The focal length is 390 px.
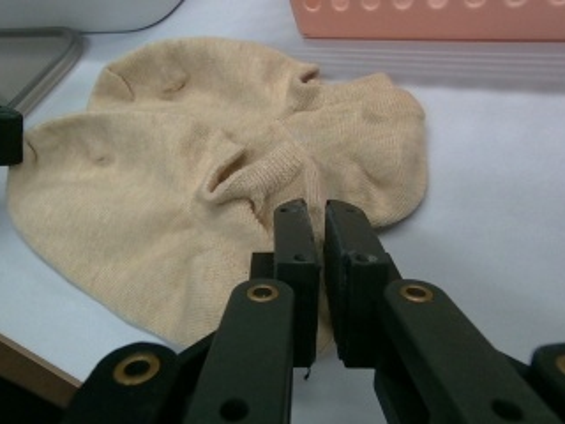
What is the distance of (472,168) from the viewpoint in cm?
13.8

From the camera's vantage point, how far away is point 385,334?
71mm

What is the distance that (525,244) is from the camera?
0.117 metres

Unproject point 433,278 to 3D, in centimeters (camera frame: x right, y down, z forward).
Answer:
(4.7, 2.1, 11.9)

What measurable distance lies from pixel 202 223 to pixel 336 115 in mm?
66

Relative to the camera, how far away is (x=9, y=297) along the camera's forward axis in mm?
160

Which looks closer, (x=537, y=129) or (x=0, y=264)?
(x=537, y=129)

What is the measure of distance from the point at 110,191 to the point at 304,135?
3.53 inches

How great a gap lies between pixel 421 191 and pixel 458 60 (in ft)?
0.279

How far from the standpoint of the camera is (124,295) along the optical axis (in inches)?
5.06

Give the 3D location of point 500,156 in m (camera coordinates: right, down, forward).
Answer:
(0.079, -0.020, 0.137)

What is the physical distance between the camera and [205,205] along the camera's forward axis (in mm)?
130

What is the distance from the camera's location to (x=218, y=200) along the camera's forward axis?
12.6 cm

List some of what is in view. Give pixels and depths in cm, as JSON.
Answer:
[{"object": "cloth", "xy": [203, 177], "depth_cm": 14.5}]

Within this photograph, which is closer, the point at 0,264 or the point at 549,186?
the point at 549,186

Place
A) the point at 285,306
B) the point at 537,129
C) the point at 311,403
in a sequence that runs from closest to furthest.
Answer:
1. the point at 285,306
2. the point at 311,403
3. the point at 537,129

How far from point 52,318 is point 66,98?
15.8 centimetres

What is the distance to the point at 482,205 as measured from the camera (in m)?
0.128
